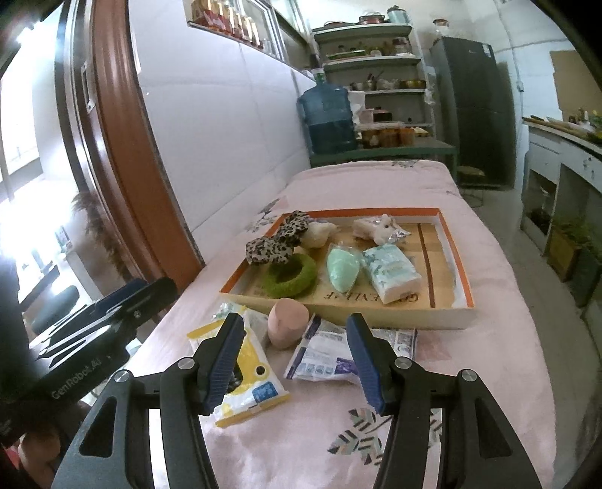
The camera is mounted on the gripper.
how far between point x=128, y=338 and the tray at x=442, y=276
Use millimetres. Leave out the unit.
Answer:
318
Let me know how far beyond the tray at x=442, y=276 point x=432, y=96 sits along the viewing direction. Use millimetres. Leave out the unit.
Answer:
1209
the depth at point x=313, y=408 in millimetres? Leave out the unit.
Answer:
171
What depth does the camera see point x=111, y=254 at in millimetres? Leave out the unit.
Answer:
371
